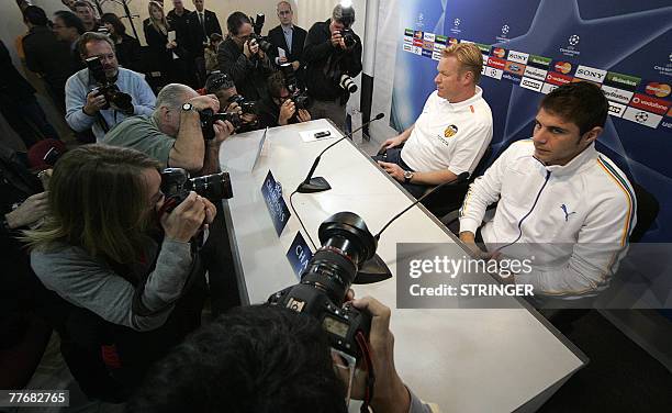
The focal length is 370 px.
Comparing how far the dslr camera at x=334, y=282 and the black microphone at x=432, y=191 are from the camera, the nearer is the dslr camera.
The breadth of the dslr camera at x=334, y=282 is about 125 millimetres.
